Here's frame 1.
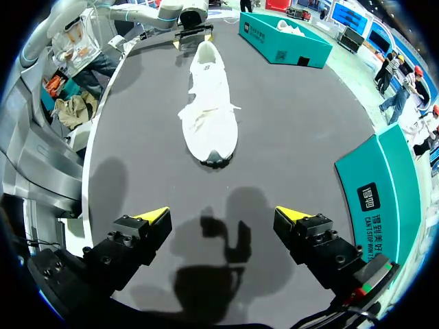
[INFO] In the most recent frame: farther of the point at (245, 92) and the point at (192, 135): The point at (245, 92).
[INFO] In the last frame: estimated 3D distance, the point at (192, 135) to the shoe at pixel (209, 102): 2.4 inches.
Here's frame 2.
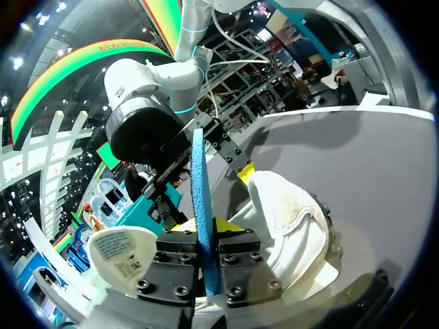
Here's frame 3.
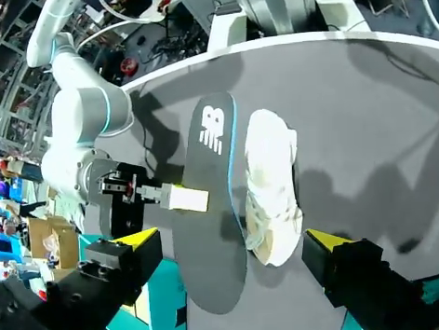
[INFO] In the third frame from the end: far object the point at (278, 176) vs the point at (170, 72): The point at (170, 72).
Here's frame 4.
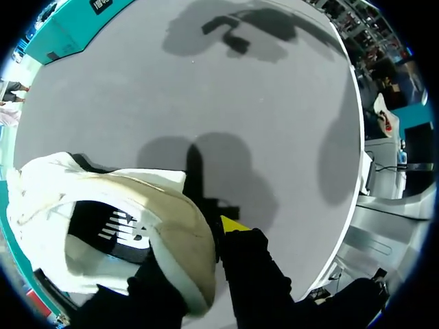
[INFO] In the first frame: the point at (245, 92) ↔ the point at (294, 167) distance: 9.1 inches.
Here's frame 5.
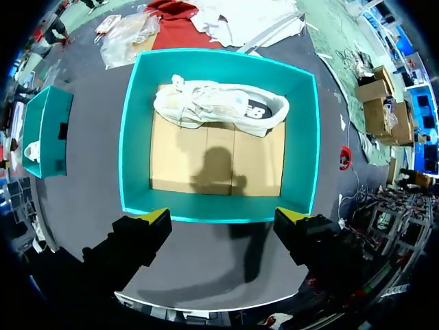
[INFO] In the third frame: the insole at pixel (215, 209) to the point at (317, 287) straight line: 11.9 inches.
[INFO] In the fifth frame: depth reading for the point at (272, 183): 14.7 inches.
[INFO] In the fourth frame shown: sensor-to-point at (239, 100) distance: 6.2 inches.
